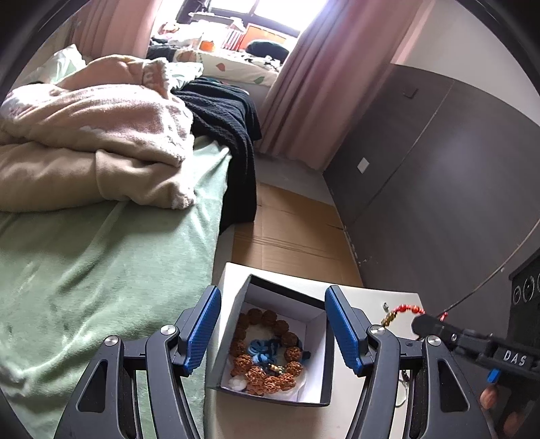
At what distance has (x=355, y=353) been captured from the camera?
0.223 feet

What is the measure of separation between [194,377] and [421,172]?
1.094 m

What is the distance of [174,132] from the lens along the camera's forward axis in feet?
1.057

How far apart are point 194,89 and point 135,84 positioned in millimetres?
541

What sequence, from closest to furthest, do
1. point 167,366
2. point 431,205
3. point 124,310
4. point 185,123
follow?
point 167,366 < point 124,310 < point 185,123 < point 431,205

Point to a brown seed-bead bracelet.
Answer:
(267, 351)

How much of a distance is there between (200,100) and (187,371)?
0.620m

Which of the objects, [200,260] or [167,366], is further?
[200,260]

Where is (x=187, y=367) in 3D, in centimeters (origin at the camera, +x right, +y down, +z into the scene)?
(-3.2, 5.0, 6.1)

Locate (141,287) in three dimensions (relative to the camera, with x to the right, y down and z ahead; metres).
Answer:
(-0.147, 0.060, 0.196)

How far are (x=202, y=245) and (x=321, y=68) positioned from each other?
139.9 centimetres

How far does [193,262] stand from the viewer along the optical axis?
254 mm

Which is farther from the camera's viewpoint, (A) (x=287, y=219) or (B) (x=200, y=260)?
(A) (x=287, y=219)

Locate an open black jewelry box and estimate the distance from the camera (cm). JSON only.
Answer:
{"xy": [324, 358], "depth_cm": 18.1}

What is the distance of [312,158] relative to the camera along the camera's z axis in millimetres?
1542

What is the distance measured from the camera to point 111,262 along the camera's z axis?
7.72 inches

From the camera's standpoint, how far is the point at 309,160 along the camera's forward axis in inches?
61.41

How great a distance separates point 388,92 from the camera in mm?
1002

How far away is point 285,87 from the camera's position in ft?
3.641
